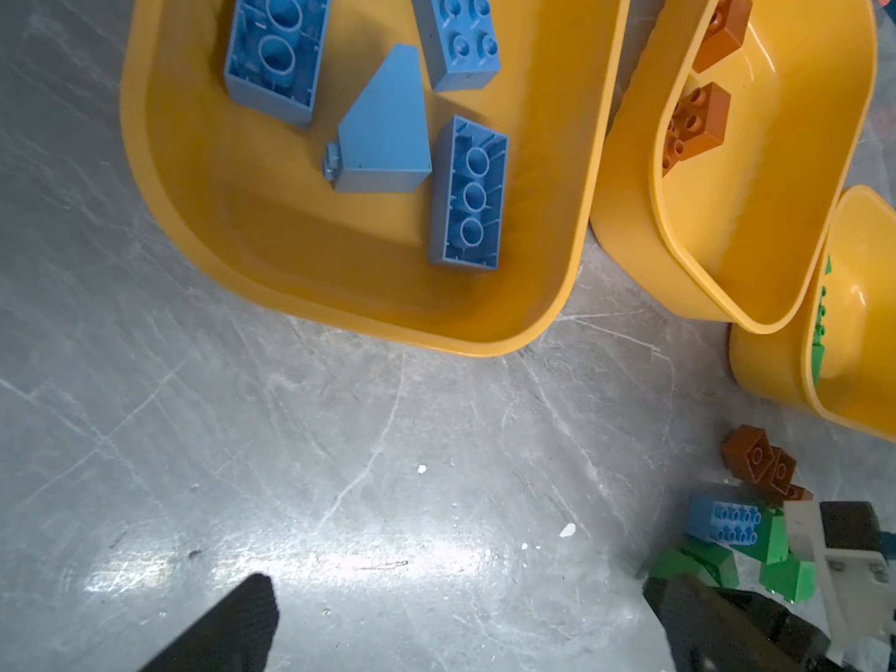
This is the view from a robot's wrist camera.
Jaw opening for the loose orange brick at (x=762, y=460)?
4 centimetres
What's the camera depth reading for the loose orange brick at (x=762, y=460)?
35 centimetres
